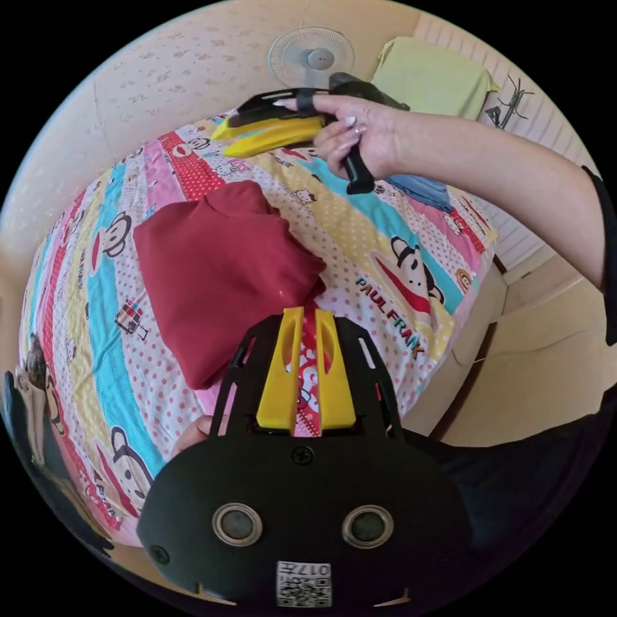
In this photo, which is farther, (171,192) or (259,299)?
(171,192)

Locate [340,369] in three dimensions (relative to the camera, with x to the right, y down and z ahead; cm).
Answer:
(1.3, 2.6, 8.2)

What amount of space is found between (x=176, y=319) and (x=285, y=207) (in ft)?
1.216

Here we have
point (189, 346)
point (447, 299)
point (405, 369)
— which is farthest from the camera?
point (447, 299)

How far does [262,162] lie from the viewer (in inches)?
19.77

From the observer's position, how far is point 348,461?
0.044 meters

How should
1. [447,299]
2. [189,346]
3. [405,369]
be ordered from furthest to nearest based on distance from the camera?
[447,299] > [405,369] > [189,346]

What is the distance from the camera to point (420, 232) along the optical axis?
0.457m

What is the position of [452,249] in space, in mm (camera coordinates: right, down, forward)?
(449, -208, 453)

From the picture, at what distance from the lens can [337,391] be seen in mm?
73

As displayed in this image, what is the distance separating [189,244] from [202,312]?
0.133 meters

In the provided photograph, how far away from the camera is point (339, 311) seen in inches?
12.87

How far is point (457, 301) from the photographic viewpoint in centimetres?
38.8

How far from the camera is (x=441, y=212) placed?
0.526 metres

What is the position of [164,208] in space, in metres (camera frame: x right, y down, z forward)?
(-0.308, -0.222, 0.263)

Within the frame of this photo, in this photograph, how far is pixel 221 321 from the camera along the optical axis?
238 mm

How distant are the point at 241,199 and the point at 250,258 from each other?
0.419 ft

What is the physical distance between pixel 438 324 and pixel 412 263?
16.6 centimetres

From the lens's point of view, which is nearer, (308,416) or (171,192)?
(308,416)

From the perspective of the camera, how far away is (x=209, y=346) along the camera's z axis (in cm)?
22.7

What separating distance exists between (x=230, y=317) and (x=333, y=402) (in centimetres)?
21.5

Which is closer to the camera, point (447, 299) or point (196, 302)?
point (196, 302)

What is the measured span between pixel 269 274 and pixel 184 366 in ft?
0.604
